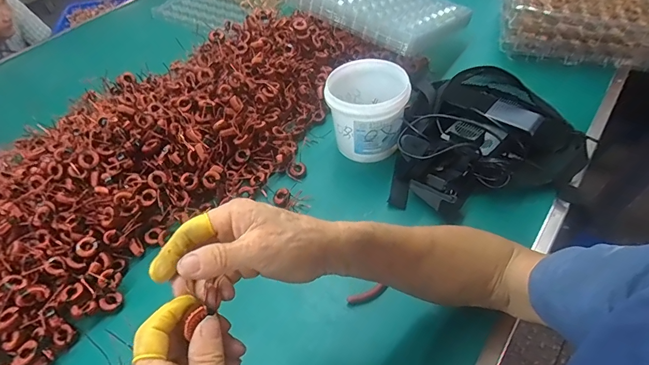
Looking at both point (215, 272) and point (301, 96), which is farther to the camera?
point (301, 96)

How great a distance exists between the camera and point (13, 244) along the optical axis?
496 mm

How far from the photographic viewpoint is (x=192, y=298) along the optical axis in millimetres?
287

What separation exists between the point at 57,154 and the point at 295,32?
0.432 m

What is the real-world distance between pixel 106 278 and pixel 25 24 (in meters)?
1.434

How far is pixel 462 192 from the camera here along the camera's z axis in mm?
555

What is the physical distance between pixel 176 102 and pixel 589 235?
1416 mm

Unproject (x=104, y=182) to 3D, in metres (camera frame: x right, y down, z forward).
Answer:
(-0.309, 0.000, 0.551)

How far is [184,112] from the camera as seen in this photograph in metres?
0.625

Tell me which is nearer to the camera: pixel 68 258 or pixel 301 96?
pixel 68 258

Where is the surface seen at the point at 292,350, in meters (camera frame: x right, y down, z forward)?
(-0.037, 0.195, 0.454)

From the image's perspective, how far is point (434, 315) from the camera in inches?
17.76

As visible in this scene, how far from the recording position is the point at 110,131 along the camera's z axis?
578 mm

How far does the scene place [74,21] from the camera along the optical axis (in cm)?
146.0

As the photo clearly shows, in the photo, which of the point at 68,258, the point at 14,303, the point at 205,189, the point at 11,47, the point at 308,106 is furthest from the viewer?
the point at 11,47

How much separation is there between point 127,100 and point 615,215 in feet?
5.181

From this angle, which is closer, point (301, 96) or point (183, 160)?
point (183, 160)

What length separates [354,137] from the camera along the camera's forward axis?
0.602 metres

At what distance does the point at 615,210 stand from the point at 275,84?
1.358 meters

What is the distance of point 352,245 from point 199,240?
0.408ft

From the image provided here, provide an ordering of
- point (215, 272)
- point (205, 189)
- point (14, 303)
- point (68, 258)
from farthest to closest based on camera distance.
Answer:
point (205, 189), point (68, 258), point (14, 303), point (215, 272)

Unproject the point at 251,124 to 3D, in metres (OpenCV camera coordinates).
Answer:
(-0.115, -0.092, 0.619)

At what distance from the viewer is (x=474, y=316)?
1.434ft
